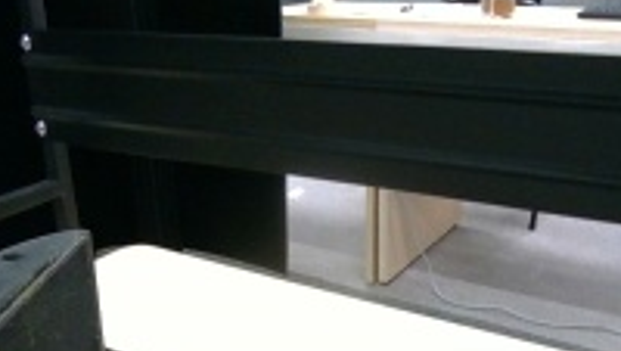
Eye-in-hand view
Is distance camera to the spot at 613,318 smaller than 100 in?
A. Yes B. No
A. Yes
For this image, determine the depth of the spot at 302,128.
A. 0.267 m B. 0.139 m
A. 0.267 m
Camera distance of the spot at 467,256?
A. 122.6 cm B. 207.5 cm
B. 207.5 cm
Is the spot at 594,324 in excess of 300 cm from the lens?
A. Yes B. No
B. No
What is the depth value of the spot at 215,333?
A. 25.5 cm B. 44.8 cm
B. 44.8 cm
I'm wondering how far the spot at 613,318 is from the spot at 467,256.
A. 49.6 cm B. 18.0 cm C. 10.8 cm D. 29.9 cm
A. 49.6 cm
